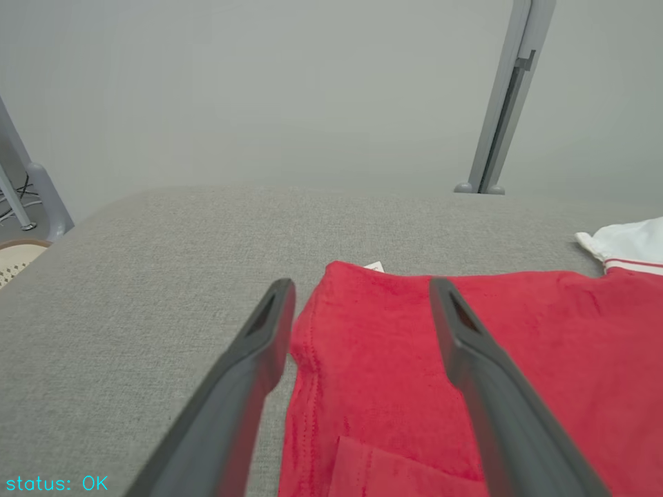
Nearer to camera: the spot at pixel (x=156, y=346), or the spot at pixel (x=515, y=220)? the spot at pixel (x=156, y=346)
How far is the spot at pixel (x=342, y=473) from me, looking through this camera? 154 mm
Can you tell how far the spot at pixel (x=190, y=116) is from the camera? 719 mm
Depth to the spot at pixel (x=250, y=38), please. 626 mm
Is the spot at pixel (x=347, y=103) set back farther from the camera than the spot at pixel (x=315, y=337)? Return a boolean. true
